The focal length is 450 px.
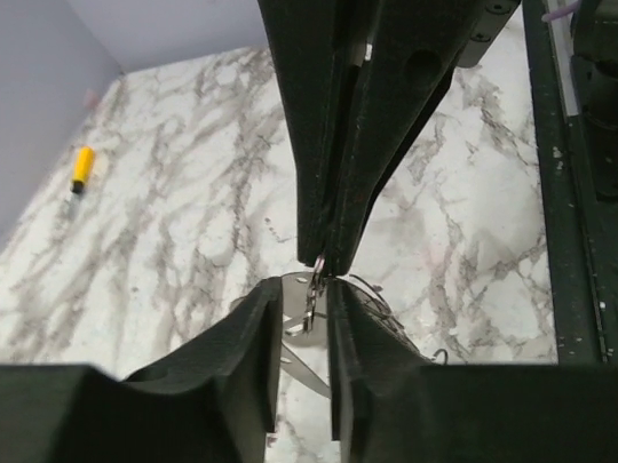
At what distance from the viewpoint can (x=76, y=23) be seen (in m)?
0.798

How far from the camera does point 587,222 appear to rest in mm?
364

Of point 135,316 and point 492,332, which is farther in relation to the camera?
point 135,316

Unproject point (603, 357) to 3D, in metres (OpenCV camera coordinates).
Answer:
(0.206, 0.088, 0.303)

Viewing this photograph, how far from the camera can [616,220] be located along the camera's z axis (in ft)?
1.167

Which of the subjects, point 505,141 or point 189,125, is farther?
point 189,125

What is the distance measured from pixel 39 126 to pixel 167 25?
10.69 inches

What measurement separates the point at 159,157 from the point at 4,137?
0.246 metres

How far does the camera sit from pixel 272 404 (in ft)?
0.438

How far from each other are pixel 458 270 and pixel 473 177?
0.346 feet

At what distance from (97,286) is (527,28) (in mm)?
600

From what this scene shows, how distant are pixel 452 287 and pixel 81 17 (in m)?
0.803

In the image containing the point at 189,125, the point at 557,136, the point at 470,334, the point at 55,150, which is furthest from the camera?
the point at 55,150

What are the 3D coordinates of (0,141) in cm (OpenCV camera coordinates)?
(-45.6, -13.4, 67.5)

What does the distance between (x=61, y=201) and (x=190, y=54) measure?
1.159 feet

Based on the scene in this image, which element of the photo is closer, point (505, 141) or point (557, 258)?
point (557, 258)

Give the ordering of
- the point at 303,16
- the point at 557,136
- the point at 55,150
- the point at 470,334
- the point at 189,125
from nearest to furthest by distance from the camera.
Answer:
the point at 303,16, the point at 470,334, the point at 557,136, the point at 189,125, the point at 55,150

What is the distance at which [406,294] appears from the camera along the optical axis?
38.4 centimetres

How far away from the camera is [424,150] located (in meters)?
0.474

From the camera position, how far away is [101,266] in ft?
1.798

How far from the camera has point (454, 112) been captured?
1.613 ft

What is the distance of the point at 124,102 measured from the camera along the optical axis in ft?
2.592

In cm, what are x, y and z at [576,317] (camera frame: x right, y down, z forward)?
(20.0, 6.4, 32.6)
